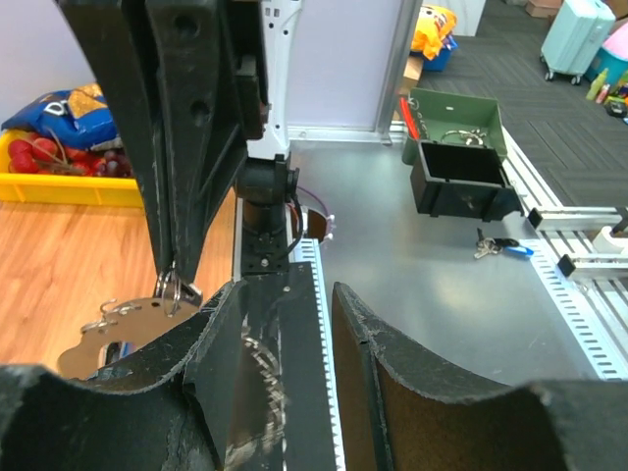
What depth would a depth sensor at the camera report for the spot at pixel column 320, row 303? Use millimeters.
585 mm
Which has more distance from the camera: the spot at pixel column 484, row 53 or the spot at pixel column 518, row 241?
the spot at pixel column 484, row 53
Compute the norm of the vector from the spot at pixel column 526, row 304 to the spot at pixel column 537, row 232. Use millimeters.
173 mm
Report the point-to-point distance between the spot at pixel column 85, row 110 and the spot at pixel column 484, row 53. Use millimeters.
3584 mm
What's the z-distance of the spot at pixel column 537, row 232 from the camera? Use millimeters.
743 mm
At what distance from the camera does the spot at pixel column 526, row 304 appear? Use millimeters.
627 mm
